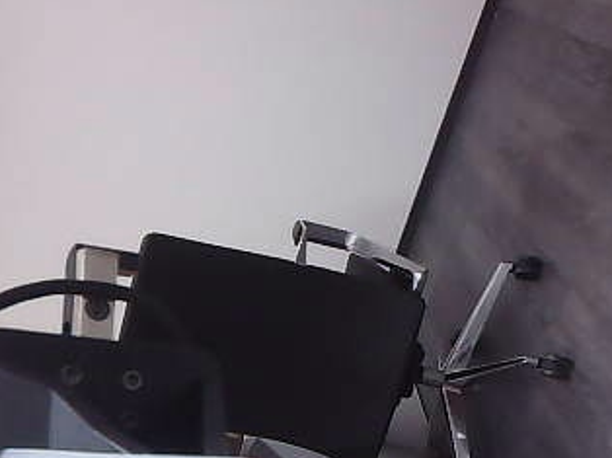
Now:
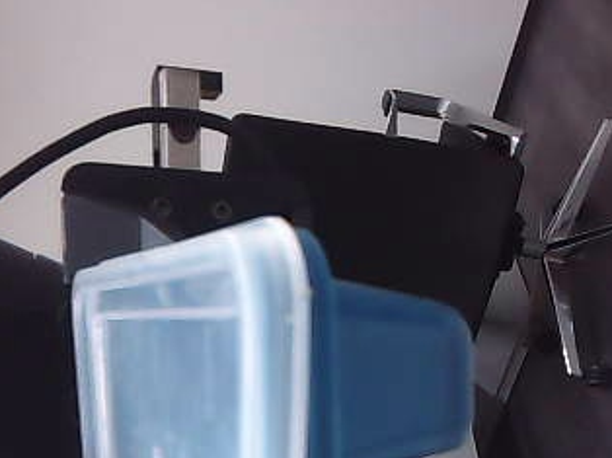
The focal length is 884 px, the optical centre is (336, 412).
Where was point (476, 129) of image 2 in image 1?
[381, 263]
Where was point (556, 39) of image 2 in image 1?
[457, 185]
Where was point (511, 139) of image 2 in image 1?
[414, 274]
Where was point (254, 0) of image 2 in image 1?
[172, 126]
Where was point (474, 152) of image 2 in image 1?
[379, 285]
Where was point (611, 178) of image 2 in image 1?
[506, 316]
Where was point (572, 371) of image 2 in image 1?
out of view
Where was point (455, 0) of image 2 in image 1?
[364, 143]
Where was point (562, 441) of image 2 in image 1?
out of view
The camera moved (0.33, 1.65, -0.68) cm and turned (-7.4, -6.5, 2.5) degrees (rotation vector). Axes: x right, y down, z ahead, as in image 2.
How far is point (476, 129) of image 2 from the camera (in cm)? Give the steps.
Match in image 1: (381, 263)
Lens distortion: small
With the camera's turn undone = (381, 263) rotated by (7.4, 6.5, -2.5) degrees = (476, 135)
Parallax in y = 135 − 129 = 6 px, too small to triangulate
Estimated depth ≈ 228.9 cm
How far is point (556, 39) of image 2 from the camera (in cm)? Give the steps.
Match in image 1: (457, 185)
Lens distortion: small
With the camera's turn undone = (457, 185) rotated by (7.4, 6.5, -2.5) degrees = (556, 44)
Parallax in y = 44 − 39 = 5 px, too small to triangulate
Estimated depth ≈ 301.2 cm
